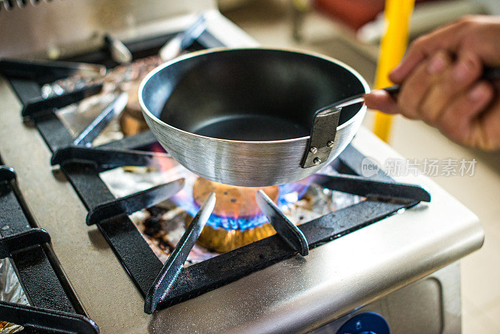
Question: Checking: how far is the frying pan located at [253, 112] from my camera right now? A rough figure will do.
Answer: roughly 70 cm

